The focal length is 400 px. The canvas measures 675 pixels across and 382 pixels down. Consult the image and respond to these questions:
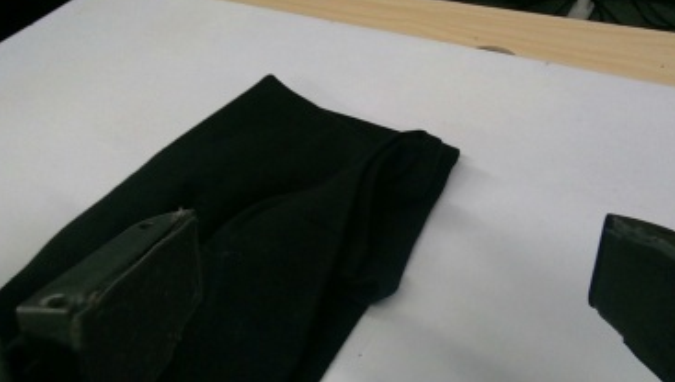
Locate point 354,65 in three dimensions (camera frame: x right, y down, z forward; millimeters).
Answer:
(14, -104, 332)

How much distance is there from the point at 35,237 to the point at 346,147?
8.87 inches

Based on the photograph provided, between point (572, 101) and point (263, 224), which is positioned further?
point (572, 101)

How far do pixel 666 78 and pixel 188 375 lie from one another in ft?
1.201

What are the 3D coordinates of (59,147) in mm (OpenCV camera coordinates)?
(-236, -37, 348)

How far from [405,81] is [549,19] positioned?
165 millimetres

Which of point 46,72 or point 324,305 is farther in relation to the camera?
point 46,72

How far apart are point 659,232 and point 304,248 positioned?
0.143 meters

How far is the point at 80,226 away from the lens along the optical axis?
9.18 inches

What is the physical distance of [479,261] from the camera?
7.98 inches

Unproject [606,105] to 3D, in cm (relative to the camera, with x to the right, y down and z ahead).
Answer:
(17.2, -5.5, 24.7)

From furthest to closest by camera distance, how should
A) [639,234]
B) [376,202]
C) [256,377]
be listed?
[376,202] > [256,377] > [639,234]

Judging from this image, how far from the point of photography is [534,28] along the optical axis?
13.73 inches

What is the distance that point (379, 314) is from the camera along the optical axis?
0.198m

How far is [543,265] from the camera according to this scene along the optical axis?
0.194m

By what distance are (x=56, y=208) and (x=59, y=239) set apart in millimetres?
82

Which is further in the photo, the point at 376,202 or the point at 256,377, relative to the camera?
the point at 376,202

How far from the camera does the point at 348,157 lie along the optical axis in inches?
9.86

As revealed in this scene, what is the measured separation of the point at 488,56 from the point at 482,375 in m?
0.234

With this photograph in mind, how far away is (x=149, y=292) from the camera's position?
69mm

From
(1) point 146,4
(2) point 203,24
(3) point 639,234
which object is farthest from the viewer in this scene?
(1) point 146,4

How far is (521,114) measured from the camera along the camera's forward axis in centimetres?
25.8

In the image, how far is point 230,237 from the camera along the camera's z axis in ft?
0.708
